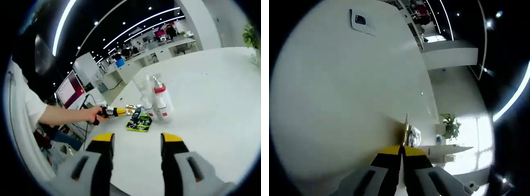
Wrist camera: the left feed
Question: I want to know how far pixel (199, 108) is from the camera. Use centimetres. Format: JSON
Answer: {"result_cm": 25}

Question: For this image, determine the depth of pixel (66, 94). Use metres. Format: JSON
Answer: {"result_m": 0.60}

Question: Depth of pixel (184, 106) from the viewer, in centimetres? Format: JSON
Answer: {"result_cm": 30}

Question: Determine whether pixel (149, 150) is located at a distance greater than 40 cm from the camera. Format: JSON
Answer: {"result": false}

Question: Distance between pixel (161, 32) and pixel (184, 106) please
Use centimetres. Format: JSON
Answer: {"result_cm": 485}

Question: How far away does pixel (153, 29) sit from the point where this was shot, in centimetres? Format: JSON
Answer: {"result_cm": 430}

